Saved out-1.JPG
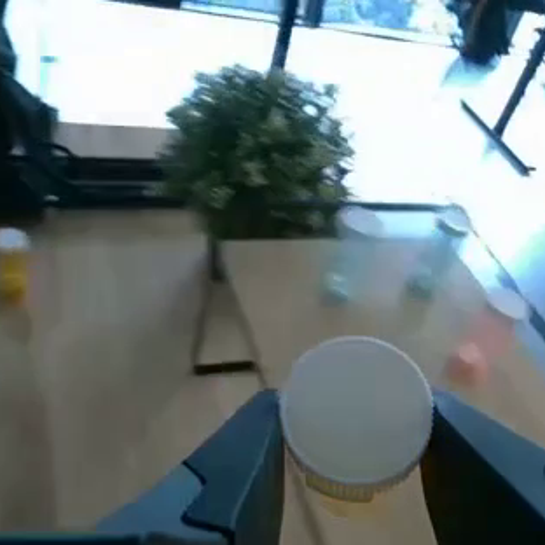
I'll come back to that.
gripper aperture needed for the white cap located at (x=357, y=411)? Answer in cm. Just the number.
2.6
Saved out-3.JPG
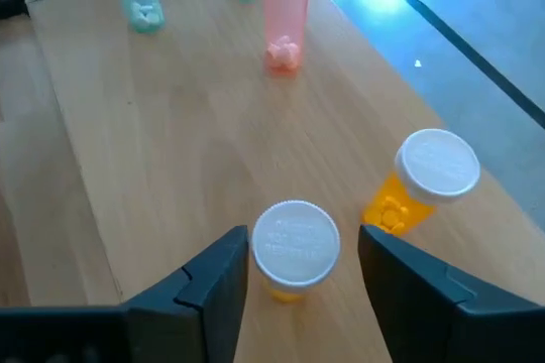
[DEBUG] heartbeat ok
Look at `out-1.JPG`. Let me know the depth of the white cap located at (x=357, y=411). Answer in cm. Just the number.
9.3
